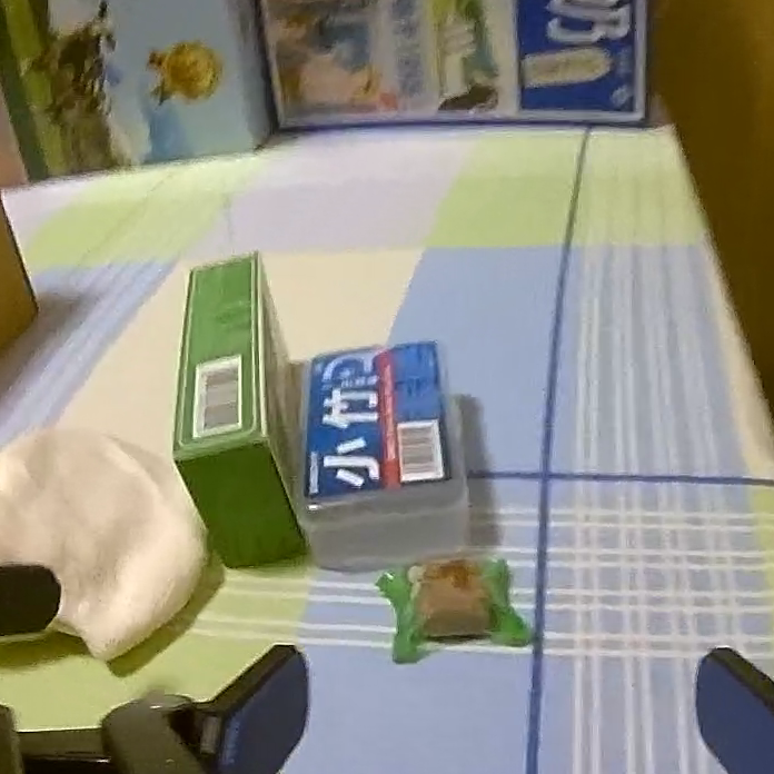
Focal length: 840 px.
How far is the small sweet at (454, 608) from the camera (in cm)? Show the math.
Real size ~ 2.5 cm
Edge pixels: (447, 558), (459, 639)
Size in pixels = sqrt((459 - 447)**2 + (639 - 558)**2) = 82 px
Depth = focal length * real size / size in pixels = 840 * 2.5 / 82 = 25.6 cm
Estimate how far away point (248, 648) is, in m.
0.252
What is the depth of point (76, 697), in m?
0.237
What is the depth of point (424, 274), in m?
0.416
